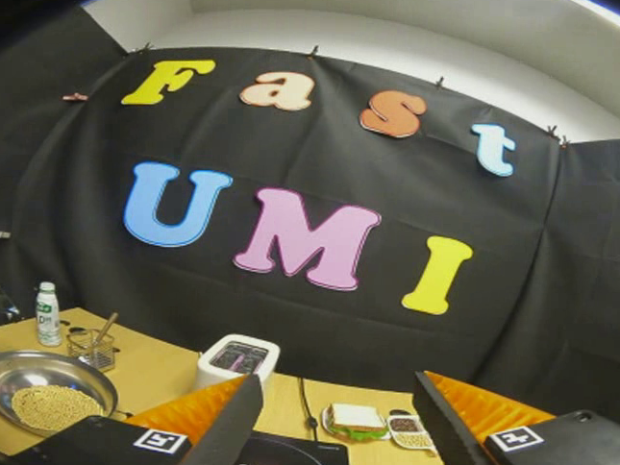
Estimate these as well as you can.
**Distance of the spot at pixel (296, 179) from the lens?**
872 mm.

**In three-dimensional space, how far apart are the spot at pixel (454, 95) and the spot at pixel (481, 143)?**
249 mm.

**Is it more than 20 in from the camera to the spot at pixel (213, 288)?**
Yes.

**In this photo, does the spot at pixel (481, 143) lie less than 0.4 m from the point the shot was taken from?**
No.

